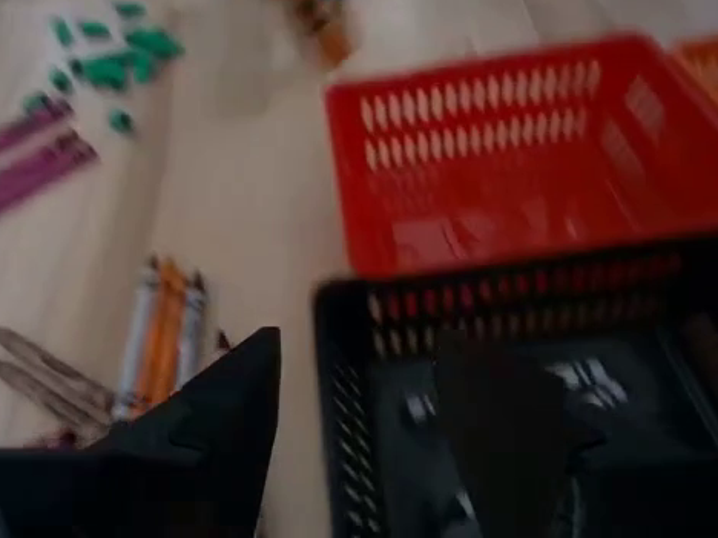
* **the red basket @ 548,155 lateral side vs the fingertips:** right
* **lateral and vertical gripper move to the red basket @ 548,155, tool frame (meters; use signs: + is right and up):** (0.111, 0.021)
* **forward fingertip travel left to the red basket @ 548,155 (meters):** 0.174
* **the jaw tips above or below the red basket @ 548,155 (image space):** below
